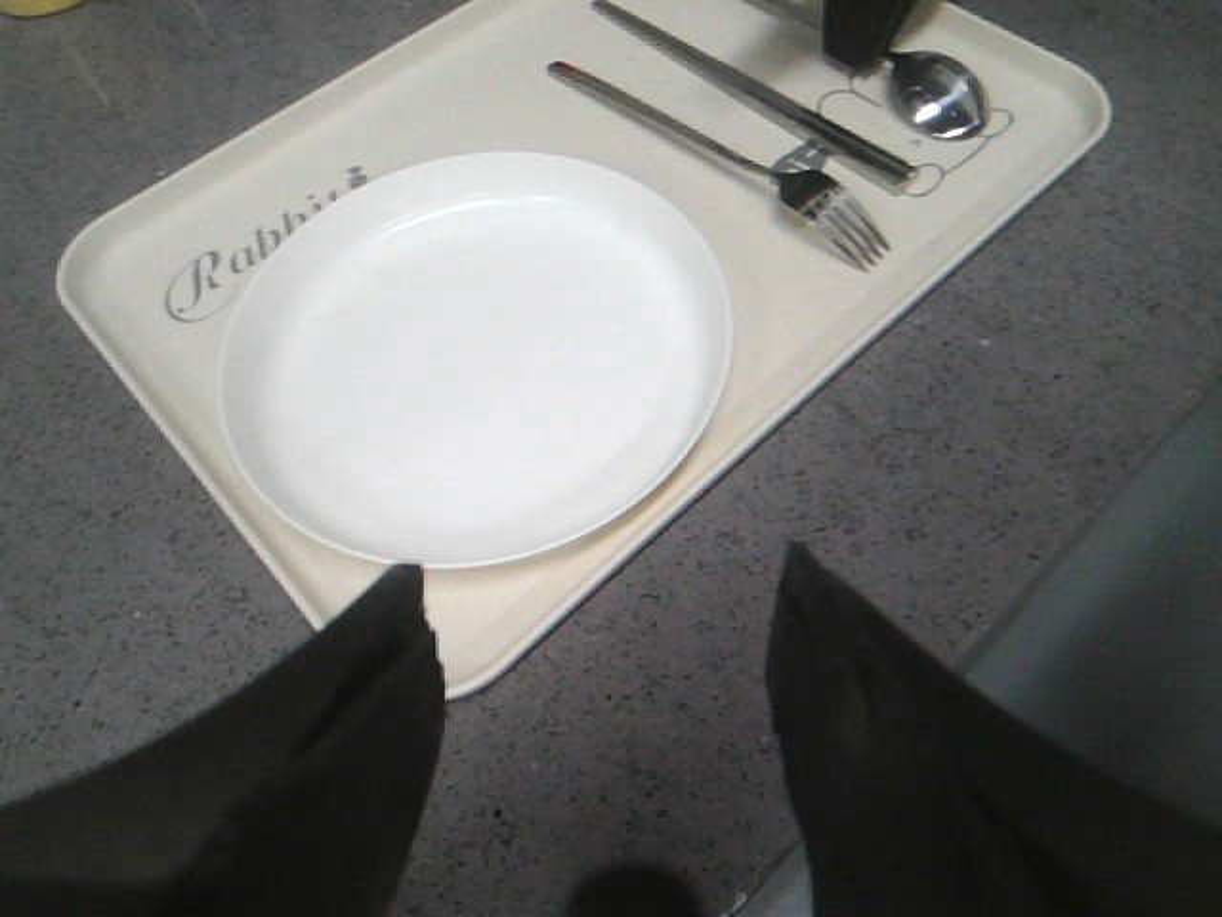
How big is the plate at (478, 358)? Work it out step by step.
Physical size ≈ 18.3 cm
Edges: (222, 360), (728, 360)
Size in the image = 728 - 222 = 506 px
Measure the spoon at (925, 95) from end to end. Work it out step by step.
Physical size ≈ 3.7 cm
Edges: (894, 95), (984, 95)
Size in the image = 984 - 894 = 90 px
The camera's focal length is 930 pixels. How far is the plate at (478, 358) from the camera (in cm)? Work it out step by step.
Depth = focal length · physical size / size in the image = 930 · 18.3 / 506 = 33.6 cm
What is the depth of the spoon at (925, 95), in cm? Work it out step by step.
Depth = focal length · physical size / size in the image = 930 · 3.7 / 90 = 38.2 cm
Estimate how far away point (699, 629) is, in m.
0.29
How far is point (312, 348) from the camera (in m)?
0.36
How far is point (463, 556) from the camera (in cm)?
30.4
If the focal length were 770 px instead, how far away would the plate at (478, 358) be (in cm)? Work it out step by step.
Depth = focal length · physical size / size in the image = 770 · 18.3 / 506 = 27.8 cm
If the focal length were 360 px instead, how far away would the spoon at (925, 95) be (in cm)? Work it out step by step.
Depth = focal length · physical size / size in the image = 360 · 3.7 / 90 = 14.8 cm
